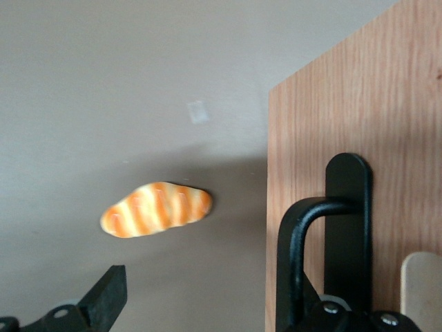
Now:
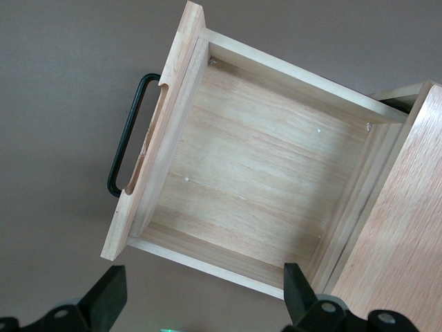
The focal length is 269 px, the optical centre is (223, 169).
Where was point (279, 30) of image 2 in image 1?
[241, 35]
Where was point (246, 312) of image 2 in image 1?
out of view
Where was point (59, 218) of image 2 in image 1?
out of view
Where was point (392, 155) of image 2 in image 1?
out of view
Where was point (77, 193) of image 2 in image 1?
out of view
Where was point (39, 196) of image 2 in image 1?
out of view
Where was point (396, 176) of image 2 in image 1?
out of view
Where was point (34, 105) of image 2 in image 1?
out of view
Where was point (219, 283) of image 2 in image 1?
out of view
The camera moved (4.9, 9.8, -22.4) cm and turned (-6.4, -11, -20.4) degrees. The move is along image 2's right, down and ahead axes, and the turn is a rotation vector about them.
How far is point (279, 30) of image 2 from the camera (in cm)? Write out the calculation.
In image 1: (241, 35)
Lens distortion: small
With the camera's turn undone = (241, 35) rotated by (6.4, 11, 20.4) degrees = (354, 14)
Disparity in x = 354 − 279 = 75 px
Pixels from centre = 354 − 223 = 131 px
Depth = (focal length × move right − pixels from centre × move ahead) ÷ disparity = (269 × 4.9 − 131 × (-22.4)) ÷ 75 = (1318.1 − (-2934.4)) ÷ 75 = 4252.5 ÷ 75 = 56.7 cm
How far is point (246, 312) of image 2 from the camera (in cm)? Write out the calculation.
In image 1: out of view, so can't triangulate
Estimated depth ≈ 67.7 cm
